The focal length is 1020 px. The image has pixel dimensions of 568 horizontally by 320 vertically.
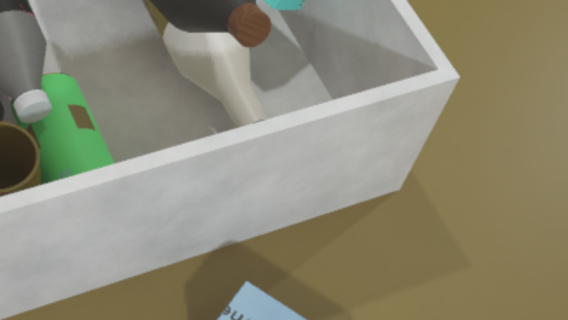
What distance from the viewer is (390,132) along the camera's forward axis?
0.885 meters

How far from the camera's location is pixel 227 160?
31.19 inches

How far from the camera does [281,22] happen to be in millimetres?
1086

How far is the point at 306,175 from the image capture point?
34.59 inches
